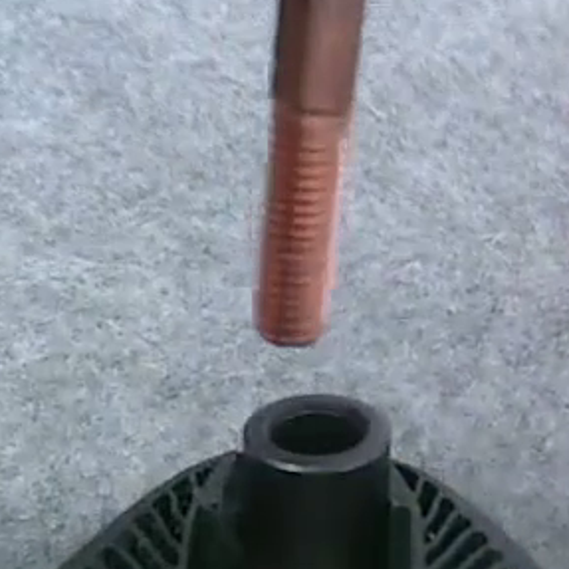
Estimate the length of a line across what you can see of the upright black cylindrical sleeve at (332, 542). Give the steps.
Physical span ≈ 1.9 cm
Edge pixels: (244, 542), (385, 542)
Apparent span = 385 − 244 = 141 px
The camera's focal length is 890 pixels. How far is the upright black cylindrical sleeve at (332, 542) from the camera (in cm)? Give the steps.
Distance from the camera = focal length × physical span ÷ apparent span = 890 × 1.9 ÷ 141 = 12.0 cm
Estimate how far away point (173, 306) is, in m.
0.317
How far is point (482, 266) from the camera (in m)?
0.342
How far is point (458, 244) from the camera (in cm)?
35.0
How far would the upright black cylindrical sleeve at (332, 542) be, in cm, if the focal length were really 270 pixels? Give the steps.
Distance from the camera = focal length × physical span ÷ apparent span = 270 × 1.9 ÷ 141 = 3.6 cm
